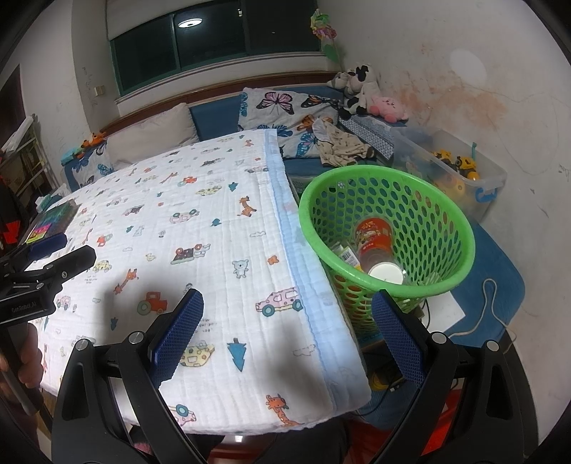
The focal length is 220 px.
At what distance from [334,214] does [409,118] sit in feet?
3.18

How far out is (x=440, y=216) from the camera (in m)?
0.32

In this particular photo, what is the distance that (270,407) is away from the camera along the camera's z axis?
0.447 ft

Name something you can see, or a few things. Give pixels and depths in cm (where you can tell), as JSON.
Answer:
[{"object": "white cable", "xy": [482, 314]}, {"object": "blue mat", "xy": [500, 271]}, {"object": "barcode", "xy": [348, 255]}, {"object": "white round lid", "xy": [385, 273], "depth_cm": 28.5}, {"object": "red printed can", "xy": [373, 237], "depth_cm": 35.5}]

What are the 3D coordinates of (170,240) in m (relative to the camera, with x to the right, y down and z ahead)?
(-0.173, 0.015, 0.294)

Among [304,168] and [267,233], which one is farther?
[304,168]

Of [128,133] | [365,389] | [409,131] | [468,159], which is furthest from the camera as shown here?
[128,133]

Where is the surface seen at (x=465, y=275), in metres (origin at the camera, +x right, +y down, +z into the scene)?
(0.213, 0.053, 0.195)

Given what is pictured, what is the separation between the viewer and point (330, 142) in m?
1.07

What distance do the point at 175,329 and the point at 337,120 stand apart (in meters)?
1.39

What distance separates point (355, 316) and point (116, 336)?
32.9 centimetres

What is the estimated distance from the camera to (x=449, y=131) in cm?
71.0

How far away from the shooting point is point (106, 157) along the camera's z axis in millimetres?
1010

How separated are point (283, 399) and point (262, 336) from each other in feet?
0.21

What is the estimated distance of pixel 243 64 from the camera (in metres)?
1.52

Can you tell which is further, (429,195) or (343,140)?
(343,140)

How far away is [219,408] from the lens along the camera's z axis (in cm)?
13.5

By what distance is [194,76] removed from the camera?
1.48 metres
